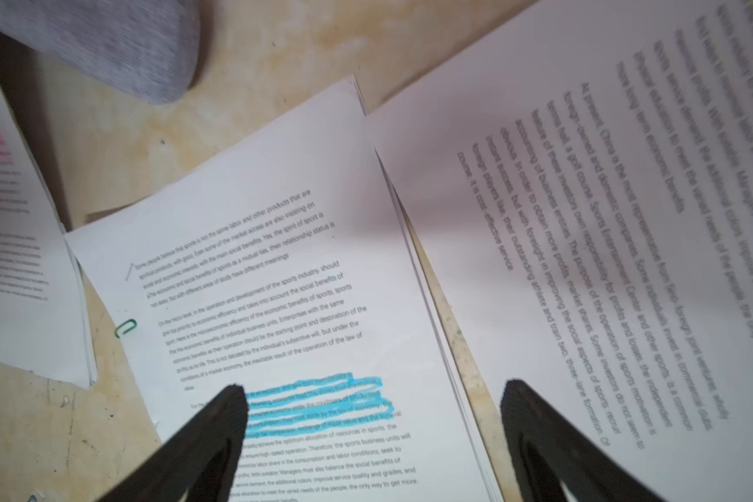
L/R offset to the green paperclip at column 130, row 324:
Left: 176 millimetres
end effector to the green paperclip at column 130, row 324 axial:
99 millimetres
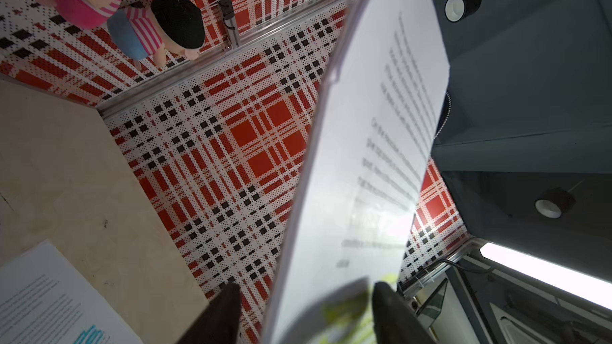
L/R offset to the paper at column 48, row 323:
Left: 347 millimetres
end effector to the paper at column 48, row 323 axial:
122 millimetres
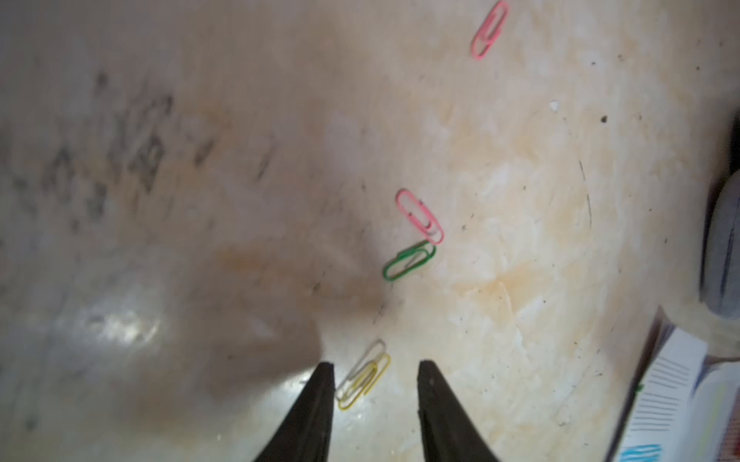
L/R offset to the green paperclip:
Right: 18 millimetres
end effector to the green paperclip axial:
36 millimetres
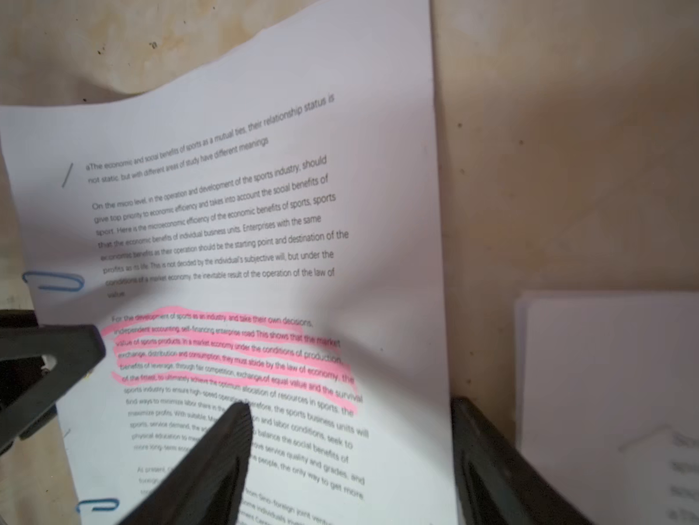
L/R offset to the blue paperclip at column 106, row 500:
Left: 175 millimetres
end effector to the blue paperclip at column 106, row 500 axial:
53 millimetres
